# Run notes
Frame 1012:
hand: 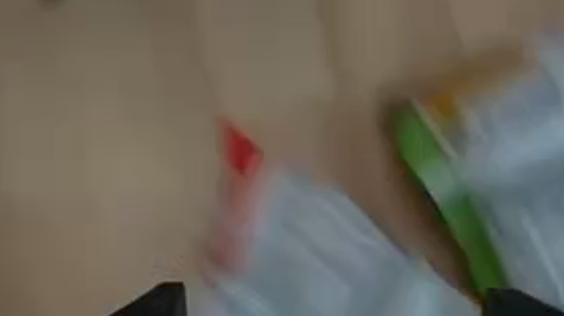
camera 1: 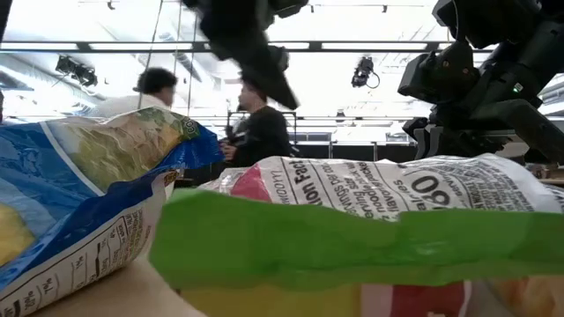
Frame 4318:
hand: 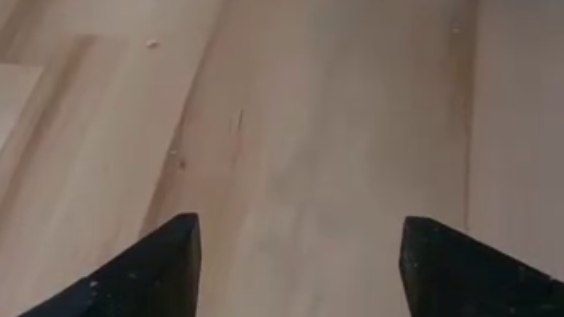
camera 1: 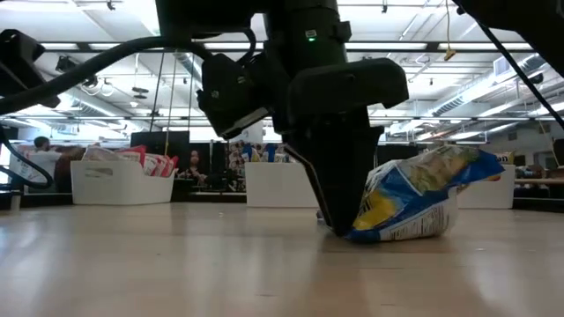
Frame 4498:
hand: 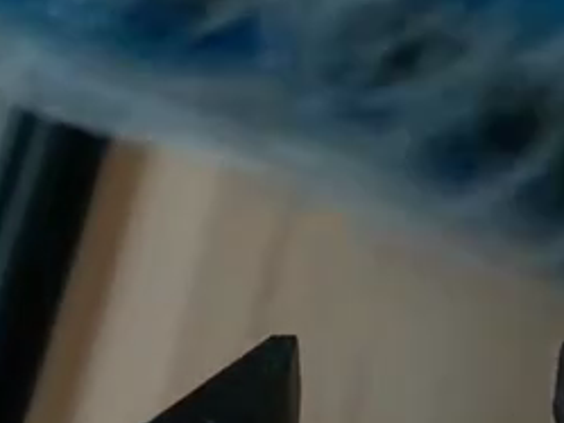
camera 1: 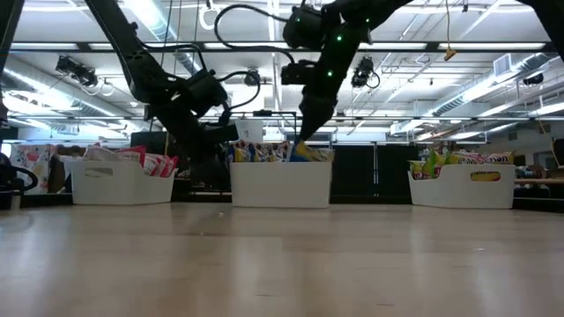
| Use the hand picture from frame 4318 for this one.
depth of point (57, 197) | 253 millimetres. |
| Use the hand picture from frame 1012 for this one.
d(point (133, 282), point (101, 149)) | 48 millimetres. |
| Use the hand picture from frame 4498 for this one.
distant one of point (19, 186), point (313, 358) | Point (19, 186). |
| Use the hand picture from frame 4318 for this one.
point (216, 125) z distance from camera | 262 millimetres. |
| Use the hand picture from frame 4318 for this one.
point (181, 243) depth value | 87 millimetres. |
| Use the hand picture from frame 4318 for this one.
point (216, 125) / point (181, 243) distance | 178 millimetres. |
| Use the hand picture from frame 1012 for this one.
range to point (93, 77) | 234 millimetres. |
